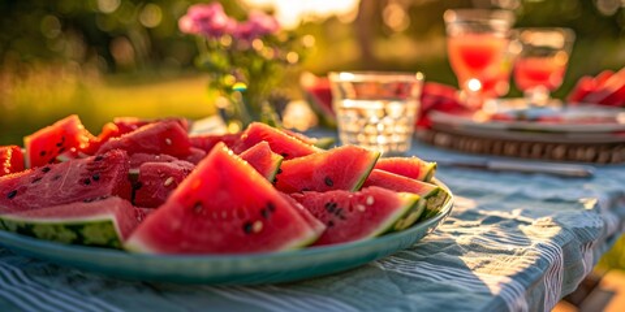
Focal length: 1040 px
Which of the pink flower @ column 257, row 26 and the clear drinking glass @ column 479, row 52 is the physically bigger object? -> It'd be the clear drinking glass.
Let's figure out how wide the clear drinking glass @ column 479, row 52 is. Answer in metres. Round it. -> My estimate is 0.1m.
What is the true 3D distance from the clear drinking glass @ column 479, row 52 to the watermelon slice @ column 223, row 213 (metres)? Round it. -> ~0.8m
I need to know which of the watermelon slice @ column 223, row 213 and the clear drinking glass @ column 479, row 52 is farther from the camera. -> The clear drinking glass, by depth.
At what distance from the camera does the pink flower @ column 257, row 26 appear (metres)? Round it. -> Estimated at 1.4m.
